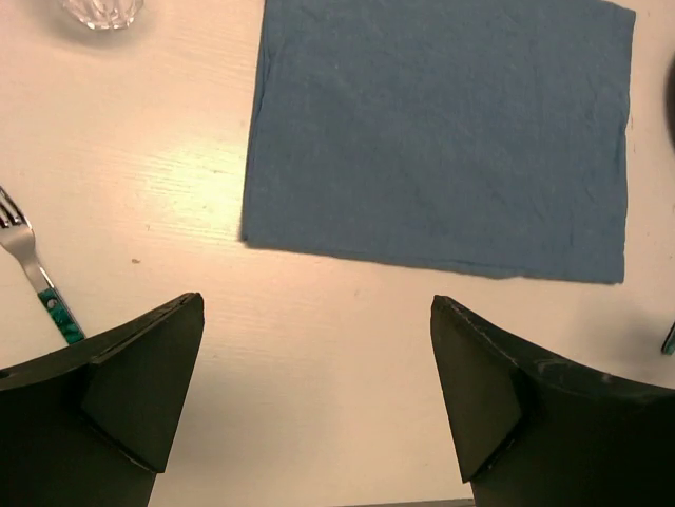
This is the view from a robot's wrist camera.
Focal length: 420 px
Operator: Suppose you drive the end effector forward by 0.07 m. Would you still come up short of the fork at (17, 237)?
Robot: Yes
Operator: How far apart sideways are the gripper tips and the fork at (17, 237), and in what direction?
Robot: 0.238 m left
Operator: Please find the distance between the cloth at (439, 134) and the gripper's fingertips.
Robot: 0.349 m
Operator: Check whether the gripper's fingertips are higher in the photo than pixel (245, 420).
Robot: Yes
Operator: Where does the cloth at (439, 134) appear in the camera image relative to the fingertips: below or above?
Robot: Above
